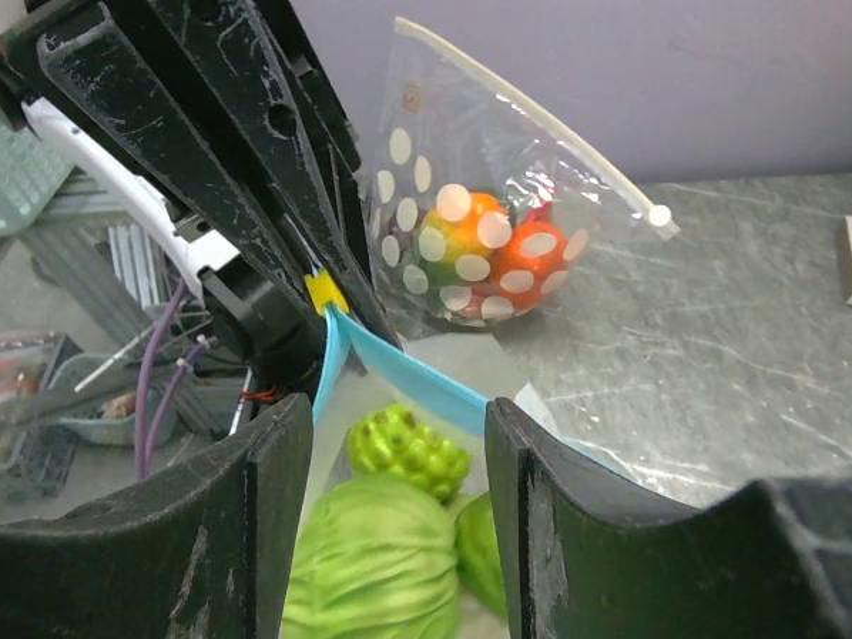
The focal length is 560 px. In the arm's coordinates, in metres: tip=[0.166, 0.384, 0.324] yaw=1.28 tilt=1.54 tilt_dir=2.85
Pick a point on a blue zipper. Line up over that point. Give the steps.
Blue zipper: at (411, 377)
Going straight down, the gripper lands at: (440, 548)
Error right in the image ~ -0.001 m
Error up in the image ~ 0.020 m
Image right, in the arm's axes = (cos(yaw), sin(yaw)) = (cos(1.28), sin(1.28)) = (0.287, 0.958)
Image up, in the arm's axes = (-sin(yaw), cos(yaw)) = (-0.958, 0.287)
Move = error right * image right + error up * image up = -0.001 * (0.287, 0.958) + 0.020 * (-0.958, 0.287) = (-0.019, 0.005) m
New position = tip + move = (0.166, 0.384) + (-0.019, 0.005) = (0.147, 0.389) m
Distance to move = sqrt((-0.019)**2 + 0.005**2) = 0.01965 m
Already lined up (within 0.02 m)? 0.01965 < 0.02, so yes
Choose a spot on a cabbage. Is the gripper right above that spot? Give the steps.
Cabbage: at (375, 585)
Going straight down, the gripper lands at: (440, 548)
Error right in the image ~ -0.026 m
Error up in the image ~ -0.018 m
Image right, in the arm's axes = (cos(yaw), sin(yaw)) = (cos(1.28), sin(1.28)) = (0.287, 0.958)
Image up, in the arm's axes = (-sin(yaw), cos(yaw)) = (-0.958, 0.287)
Move = error right * image right + error up * image up = -0.026 * (0.287, 0.958) + (-0.018) * (-0.958, 0.287) = (0.010, -0.030) m
New position = tip + move = (0.166, 0.384) + (0.010, -0.030) = (0.176, 0.354) m
Distance to move = sqrt(0.010**2 + (-0.030)**2) = 0.032 m
Lined up (within 0.02 m)? 0.032 >= 0.02, so no
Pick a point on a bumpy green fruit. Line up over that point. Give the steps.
Bumpy green fruit: at (409, 451)
Going straight down, the gripper lands at: (440, 548)
Error right in the image ~ -0.018 m
Error up in the image ~ 0.067 m
Image right, in the arm's axes = (cos(yaw), sin(yaw)) = (cos(1.28), sin(1.28)) = (0.287, 0.958)
Image up, in the arm's axes = (-sin(yaw), cos(yaw)) = (-0.958, 0.287)
Move = error right * image right + error up * image up = -0.018 * (0.287, 0.958) + 0.067 * (-0.958, 0.287) = (-0.069, 0.002) m
New position = tip + move = (0.166, 0.384) + (-0.069, 0.002) = (0.097, 0.386) m
Distance to move = sqrt((-0.069)**2 + 0.002**2) = 0.069 m
Already lined up (within 0.02 m)? 0.069 >= 0.02, so no
